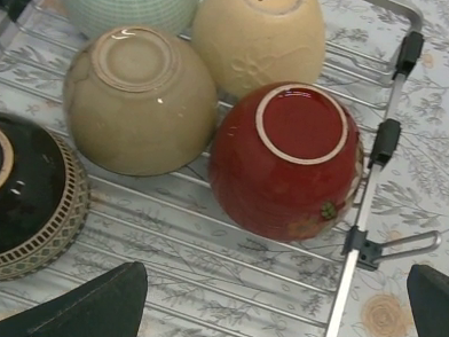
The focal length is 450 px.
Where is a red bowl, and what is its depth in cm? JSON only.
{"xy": [285, 167], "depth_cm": 27.5}
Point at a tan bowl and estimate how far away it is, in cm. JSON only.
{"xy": [141, 101], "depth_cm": 28.0}
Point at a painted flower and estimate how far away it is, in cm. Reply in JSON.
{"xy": [387, 322], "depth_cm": 36.1}
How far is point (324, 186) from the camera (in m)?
0.284
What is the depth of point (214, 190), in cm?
32.2
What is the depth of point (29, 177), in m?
0.256
